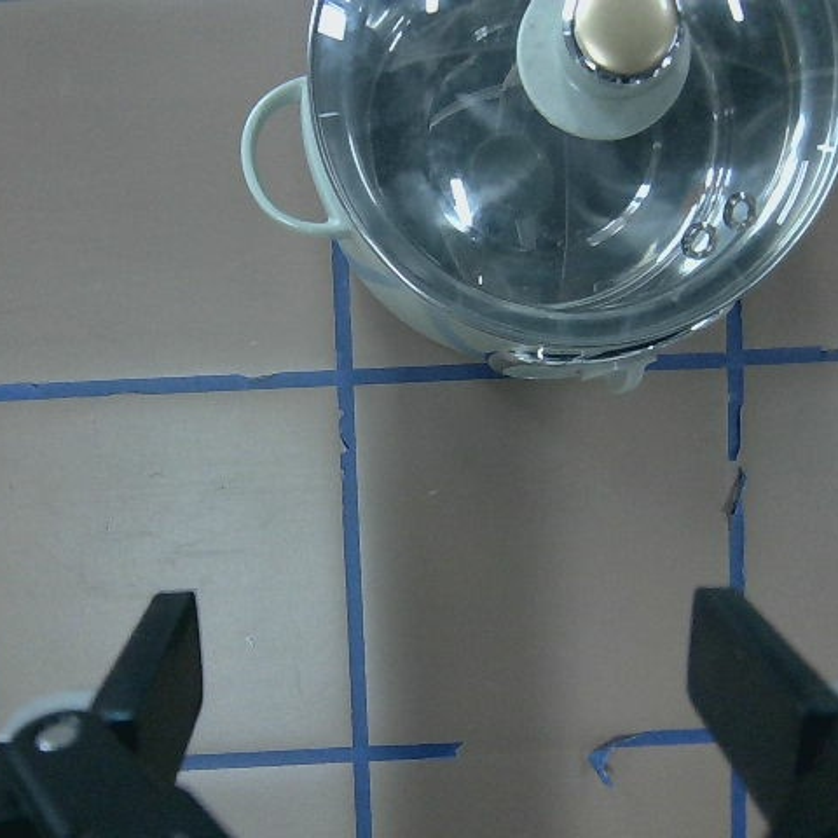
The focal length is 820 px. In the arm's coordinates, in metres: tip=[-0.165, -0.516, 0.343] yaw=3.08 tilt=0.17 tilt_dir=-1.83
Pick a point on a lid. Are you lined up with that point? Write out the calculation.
Lid: at (557, 240)
Where the gripper would land: (398, 459)
Error right in the picture ~ 0.085 m
Error up in the picture ~ 0.121 m
Picture right, in the arm's axes = (cos(yaw), sin(yaw)) = (cos(3.08), sin(3.08)) = (-0.998, 0.062)
Picture up, in the arm's axes = (-sin(yaw), cos(yaw)) = (-0.062, -0.998)
Move = error right * picture right + error up * picture up = 0.085 * (-0.998, 0.062) + 0.121 * (-0.062, -0.998) = (-0.092, -0.115) m
New position = tip + move = (-0.165, -0.516) + (-0.092, -0.115) = (-0.257, -0.631) m
Distance to move = sqrt((-0.092)**2 + (-0.115)**2) = 0.147 m
Lined up (within 0.02 m)? 0.147 >= 0.02, so no
